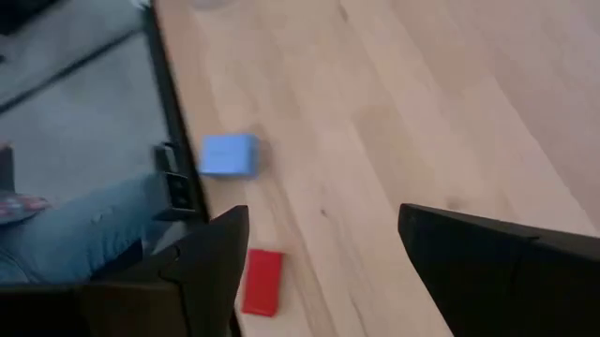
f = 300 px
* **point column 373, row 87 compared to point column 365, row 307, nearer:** point column 365, row 307
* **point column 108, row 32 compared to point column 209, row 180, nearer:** point column 209, row 180
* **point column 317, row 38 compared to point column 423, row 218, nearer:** point column 423, row 218
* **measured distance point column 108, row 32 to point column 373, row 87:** 17 inches
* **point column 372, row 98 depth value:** 13 inches
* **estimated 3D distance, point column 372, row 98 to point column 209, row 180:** 8 inches
